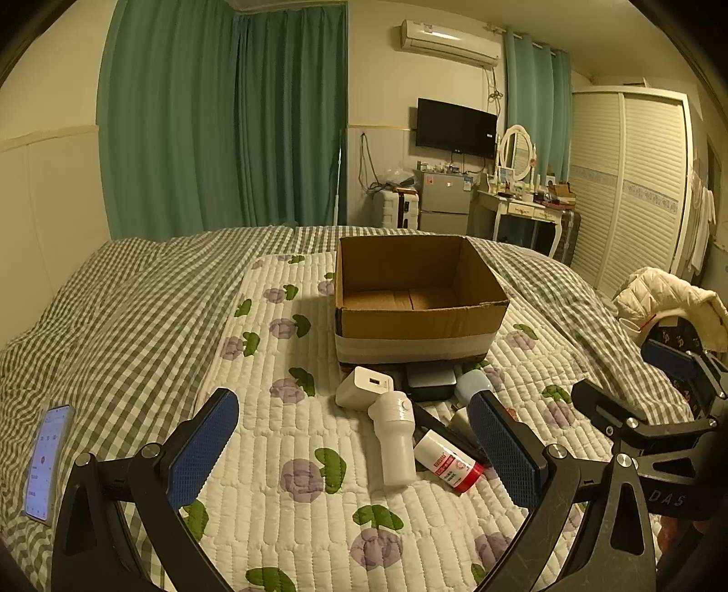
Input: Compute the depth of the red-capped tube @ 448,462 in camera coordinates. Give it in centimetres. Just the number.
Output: 24.0
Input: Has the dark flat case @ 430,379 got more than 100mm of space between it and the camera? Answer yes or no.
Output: yes
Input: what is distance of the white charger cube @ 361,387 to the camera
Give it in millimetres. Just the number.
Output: 291
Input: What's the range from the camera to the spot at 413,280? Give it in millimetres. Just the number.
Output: 501
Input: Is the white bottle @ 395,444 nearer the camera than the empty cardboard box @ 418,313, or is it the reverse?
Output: white bottle
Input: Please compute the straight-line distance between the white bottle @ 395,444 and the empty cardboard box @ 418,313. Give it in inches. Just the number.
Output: 5.6
